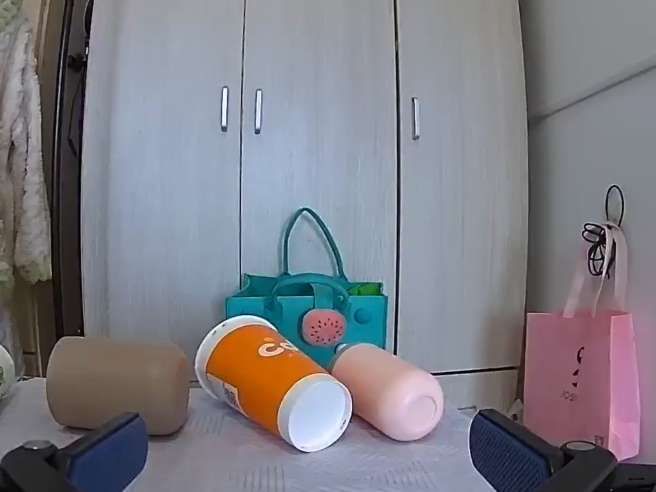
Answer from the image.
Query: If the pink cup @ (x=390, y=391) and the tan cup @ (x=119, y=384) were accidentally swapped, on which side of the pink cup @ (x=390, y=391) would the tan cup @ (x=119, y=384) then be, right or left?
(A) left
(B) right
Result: B
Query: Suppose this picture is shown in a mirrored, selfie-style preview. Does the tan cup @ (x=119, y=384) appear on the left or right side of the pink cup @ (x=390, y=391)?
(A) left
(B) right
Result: B
